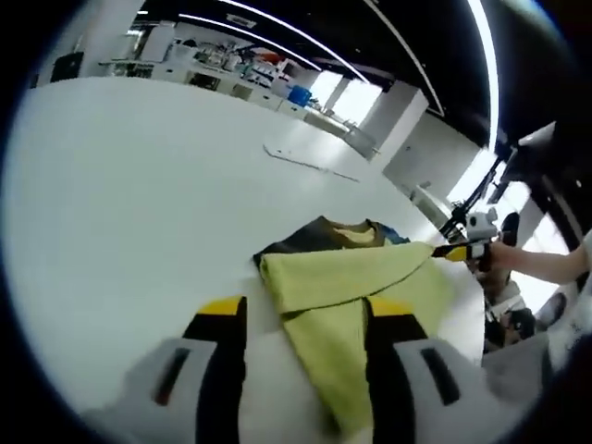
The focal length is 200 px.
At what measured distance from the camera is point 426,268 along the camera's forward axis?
310 millimetres

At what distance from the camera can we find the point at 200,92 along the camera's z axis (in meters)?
0.555

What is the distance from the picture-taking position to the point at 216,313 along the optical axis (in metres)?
0.088

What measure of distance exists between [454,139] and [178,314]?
554.2 cm

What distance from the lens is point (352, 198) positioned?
16.18 inches

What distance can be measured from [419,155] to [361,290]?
17.316 feet

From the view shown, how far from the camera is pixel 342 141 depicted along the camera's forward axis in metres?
1.105

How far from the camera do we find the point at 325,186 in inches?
15.04

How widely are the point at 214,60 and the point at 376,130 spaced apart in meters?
4.631

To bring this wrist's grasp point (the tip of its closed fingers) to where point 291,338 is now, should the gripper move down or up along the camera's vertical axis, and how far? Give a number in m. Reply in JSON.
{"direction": "down", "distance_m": 0.036}

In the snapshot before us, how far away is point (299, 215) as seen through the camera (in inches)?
10.04

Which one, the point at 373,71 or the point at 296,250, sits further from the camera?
the point at 373,71

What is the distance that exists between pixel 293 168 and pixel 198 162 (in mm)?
188

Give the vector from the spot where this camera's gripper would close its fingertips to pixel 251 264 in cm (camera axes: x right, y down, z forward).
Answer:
(-4.2, -1.1, 3.5)

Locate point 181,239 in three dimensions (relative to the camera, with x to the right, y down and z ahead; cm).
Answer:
(-10.1, 1.8, 13.9)

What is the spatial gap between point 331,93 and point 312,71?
4.419 ft

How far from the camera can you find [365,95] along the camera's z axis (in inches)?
186.34

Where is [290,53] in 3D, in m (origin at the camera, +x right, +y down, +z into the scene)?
(-0.424, -5.428, 4.738)

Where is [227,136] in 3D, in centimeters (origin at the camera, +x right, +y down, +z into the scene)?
(-15.1, -16.0, 34.1)

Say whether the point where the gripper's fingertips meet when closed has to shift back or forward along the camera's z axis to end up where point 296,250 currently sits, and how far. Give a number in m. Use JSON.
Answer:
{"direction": "forward", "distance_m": 0.065}

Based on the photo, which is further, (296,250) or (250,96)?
(250,96)

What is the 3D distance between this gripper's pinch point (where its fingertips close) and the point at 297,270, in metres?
0.038

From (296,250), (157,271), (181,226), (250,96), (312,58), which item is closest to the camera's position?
(157,271)

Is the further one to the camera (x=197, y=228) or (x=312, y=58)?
(x=312, y=58)

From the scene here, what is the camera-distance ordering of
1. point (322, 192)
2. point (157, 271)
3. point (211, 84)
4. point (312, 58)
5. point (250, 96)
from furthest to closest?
point (312, 58) > point (211, 84) > point (250, 96) > point (322, 192) > point (157, 271)

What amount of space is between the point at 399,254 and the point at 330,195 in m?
0.164

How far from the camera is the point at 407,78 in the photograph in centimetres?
315.2
